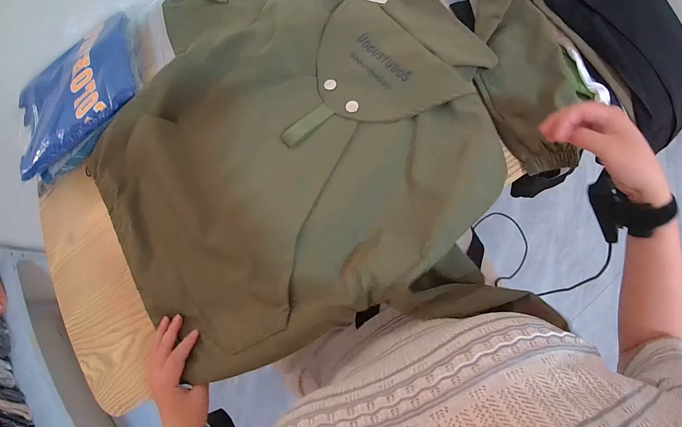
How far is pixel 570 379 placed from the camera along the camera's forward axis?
0.159 m

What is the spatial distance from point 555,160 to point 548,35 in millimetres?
169

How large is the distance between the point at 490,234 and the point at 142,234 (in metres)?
1.010

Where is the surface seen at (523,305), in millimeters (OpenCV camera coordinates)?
(200, 103, 331)

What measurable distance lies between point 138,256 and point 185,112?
0.633 ft

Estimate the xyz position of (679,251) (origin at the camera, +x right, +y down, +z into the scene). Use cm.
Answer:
(33.8, 3.7, 21.5)

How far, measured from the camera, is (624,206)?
258mm

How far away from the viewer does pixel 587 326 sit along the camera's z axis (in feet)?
3.099

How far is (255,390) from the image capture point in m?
0.957

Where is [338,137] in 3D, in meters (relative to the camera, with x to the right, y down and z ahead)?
(-0.004, -0.085, 0.381)

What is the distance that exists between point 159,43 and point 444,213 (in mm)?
505

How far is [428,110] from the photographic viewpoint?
35.6 cm

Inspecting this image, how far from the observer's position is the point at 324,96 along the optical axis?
0.390 m

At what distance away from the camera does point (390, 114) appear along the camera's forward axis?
370mm

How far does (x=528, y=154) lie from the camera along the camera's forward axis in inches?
13.54

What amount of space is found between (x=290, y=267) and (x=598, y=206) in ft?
1.111

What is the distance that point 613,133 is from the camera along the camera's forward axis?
9.14 inches
